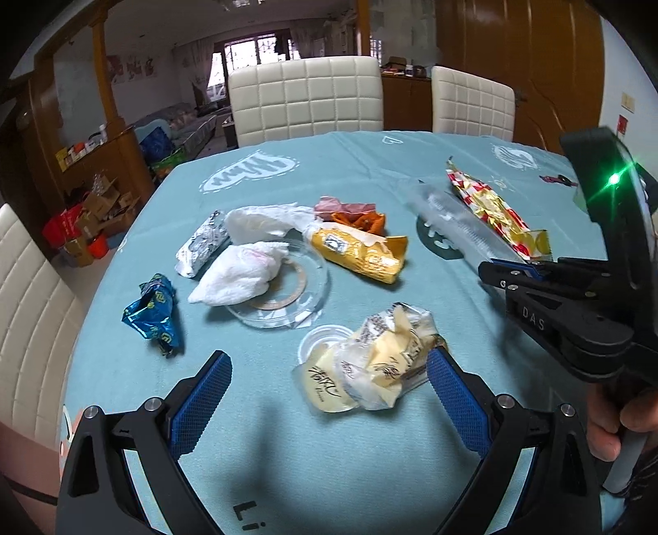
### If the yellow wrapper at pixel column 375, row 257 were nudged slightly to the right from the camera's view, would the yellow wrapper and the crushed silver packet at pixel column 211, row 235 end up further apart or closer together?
Further apart.

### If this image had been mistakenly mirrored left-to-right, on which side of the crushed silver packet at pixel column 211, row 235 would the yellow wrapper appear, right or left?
Left.

